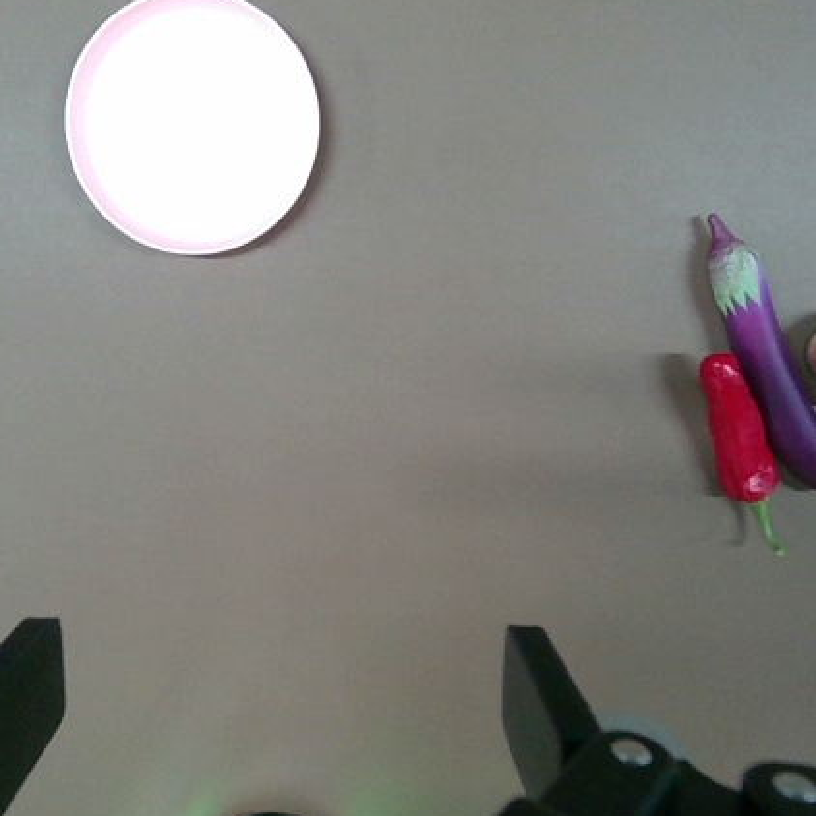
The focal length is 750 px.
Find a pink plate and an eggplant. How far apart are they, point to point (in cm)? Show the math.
Pink plate: at (194, 122), depth ≈ 59.0 cm
Eggplant: at (774, 378), depth ≈ 57.8 cm
Gap in the image plane ≈ 49.5 cm
Depth gap = 59.0 - 57.8 = 1.2 cm
Total distance = √(gap in the image plane² + depth gap²) = √(49.5² + 1.2²) = 49.5 cm
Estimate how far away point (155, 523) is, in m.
0.655
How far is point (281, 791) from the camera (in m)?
0.694
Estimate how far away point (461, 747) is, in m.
0.678
